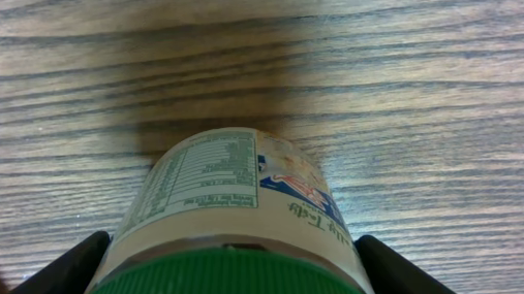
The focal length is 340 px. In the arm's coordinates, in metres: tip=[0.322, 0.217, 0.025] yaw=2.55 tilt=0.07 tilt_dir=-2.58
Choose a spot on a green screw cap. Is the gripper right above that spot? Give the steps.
Green screw cap: at (230, 285)
Where the gripper would land: (241, 192)
Error right in the image ≈ -0.002 m
Error up in the image ≈ 0.021 m (measured parallel to the ground, though from here the point appears below the landing spot)
Image right, in the arm's axes = (cos(yaw), sin(yaw)) = (cos(2.55), sin(2.55)) = (-0.830, 0.558)
Image up, in the arm's axes = (-sin(yaw), cos(yaw)) = (-0.558, -0.830)
Move = error right * image right + error up * image up = -0.002 * (-0.830, 0.558) + 0.021 * (-0.558, -0.830) = (-0.010, -0.019) m
Goal = tip + move = (0.322, 0.217) + (-0.010, -0.019) = (0.312, 0.198) m
Distance to move = sqrt((-0.010)^2 + (-0.019)^2) = 0.021 m
Lined up (within 0.02 m)? 0.021 >= 0.02, so no
